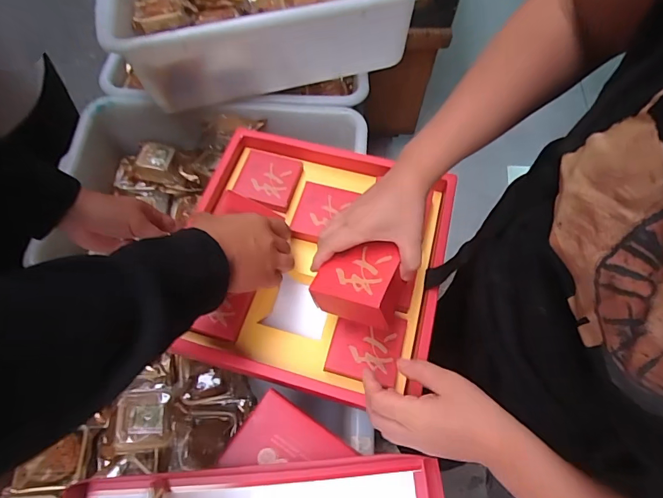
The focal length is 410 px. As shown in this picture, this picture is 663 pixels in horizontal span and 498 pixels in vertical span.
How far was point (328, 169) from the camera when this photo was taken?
2.172 ft

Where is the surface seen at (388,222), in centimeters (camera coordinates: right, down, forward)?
(5.9, -2.7, 42.9)

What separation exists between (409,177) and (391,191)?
0.073ft

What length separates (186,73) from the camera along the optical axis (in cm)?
63.8

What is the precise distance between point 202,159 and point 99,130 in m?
0.194

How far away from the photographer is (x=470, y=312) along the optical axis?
44.5cm

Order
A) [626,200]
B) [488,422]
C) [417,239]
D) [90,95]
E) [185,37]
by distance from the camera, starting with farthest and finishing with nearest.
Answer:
[90,95] > [185,37] > [417,239] > [488,422] > [626,200]

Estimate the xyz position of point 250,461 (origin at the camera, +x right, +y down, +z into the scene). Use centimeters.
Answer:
(-8.5, 22.2, 43.2)

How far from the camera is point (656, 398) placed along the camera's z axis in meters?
0.208

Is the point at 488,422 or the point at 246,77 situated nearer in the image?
the point at 488,422

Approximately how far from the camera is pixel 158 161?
77.2cm

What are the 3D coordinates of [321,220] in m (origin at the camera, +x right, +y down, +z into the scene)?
(-0.014, -0.040, 0.584)

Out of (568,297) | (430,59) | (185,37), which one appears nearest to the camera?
(568,297)

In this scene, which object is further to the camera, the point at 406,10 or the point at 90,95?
the point at 90,95

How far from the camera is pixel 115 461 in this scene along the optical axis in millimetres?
576

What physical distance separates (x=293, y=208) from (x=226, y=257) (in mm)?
202

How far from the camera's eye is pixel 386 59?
28.32 inches

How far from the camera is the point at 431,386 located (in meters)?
0.378

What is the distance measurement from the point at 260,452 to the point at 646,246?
391mm

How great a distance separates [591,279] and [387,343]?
0.968 ft

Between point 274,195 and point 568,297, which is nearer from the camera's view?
point 568,297

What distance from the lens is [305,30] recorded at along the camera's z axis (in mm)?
625

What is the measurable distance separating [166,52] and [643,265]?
0.624 meters
